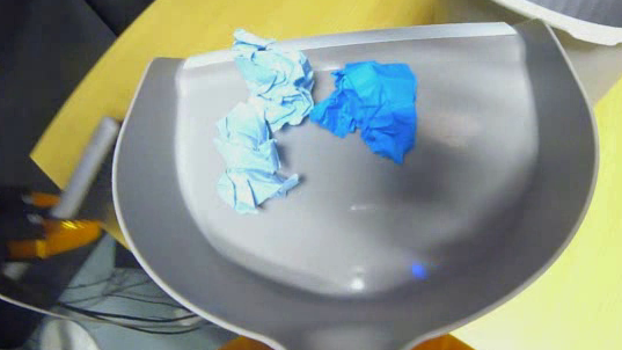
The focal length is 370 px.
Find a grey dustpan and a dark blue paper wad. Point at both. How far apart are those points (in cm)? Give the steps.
Grey dustpan: pixel (408, 226), depth ≈ 14.6 cm
Dark blue paper wad: pixel (371, 104), depth ≈ 16.1 cm
Difference across the image ≈ 5.9 cm
Depth difference = 16.1 - 14.6 = 1.5 cm
Distance = √(difference across the image² + depth difference²) = √(5.9² + 1.5²) = 6.1 cm
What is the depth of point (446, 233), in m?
0.142
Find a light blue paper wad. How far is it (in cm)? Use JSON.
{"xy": [255, 126], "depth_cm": 16.6}
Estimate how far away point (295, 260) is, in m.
0.146
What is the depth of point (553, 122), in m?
0.138
